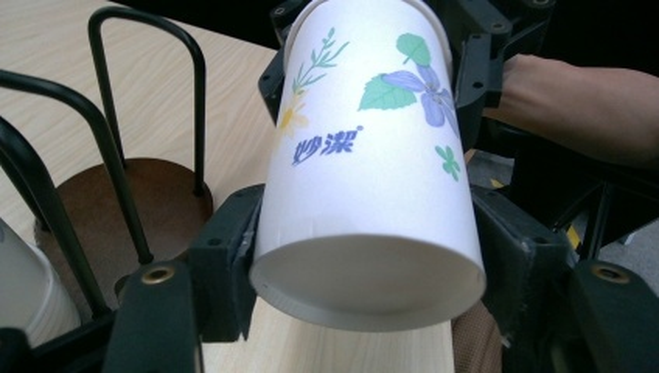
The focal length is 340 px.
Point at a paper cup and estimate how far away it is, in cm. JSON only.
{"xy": [367, 266], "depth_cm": 6.5}
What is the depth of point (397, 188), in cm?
6.0
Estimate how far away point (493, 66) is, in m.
0.125
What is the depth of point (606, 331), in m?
0.046
